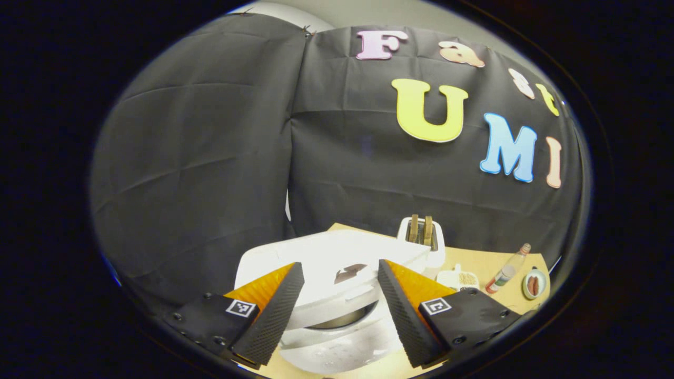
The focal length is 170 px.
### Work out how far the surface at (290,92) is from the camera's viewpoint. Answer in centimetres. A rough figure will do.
77

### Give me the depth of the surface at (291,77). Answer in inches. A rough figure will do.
29

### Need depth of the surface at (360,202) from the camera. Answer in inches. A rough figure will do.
32

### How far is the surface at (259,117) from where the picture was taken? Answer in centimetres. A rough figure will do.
69

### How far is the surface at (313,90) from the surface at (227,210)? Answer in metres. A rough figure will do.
0.81

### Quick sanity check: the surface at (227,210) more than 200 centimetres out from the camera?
nope

